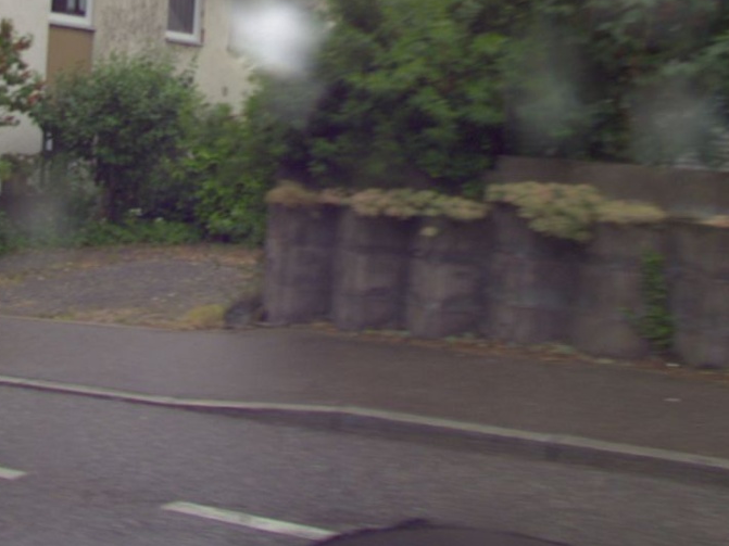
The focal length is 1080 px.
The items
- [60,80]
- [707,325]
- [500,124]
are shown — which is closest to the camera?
[707,325]

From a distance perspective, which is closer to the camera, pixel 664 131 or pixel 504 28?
pixel 504 28

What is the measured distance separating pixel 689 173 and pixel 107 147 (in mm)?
9696

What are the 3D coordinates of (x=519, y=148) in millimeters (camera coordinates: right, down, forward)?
(1077, -878, 8058)

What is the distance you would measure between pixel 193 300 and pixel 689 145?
4.79m

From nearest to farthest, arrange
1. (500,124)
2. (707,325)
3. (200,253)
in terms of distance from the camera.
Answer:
(707,325), (500,124), (200,253)

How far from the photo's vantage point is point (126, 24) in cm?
1877

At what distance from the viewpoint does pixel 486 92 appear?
7.93m

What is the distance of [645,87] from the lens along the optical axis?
763 centimetres

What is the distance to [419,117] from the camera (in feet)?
26.0

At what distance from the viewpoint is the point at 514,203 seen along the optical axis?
7417 millimetres

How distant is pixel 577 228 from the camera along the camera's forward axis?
721 cm

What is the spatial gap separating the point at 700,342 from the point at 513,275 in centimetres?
114

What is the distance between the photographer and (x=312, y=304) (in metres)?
8.02

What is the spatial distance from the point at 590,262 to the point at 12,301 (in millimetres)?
5528

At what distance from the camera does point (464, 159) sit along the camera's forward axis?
7740 mm

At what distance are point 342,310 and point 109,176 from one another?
8.27 metres

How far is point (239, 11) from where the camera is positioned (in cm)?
2159

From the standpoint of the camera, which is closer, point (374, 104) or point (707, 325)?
point (707, 325)

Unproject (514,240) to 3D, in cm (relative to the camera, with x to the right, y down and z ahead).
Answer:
(94, -22, 744)

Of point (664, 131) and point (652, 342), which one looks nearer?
point (652, 342)

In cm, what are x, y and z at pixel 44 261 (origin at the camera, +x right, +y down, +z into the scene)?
(-397, -11, 1310)

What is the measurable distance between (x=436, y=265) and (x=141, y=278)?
201 inches
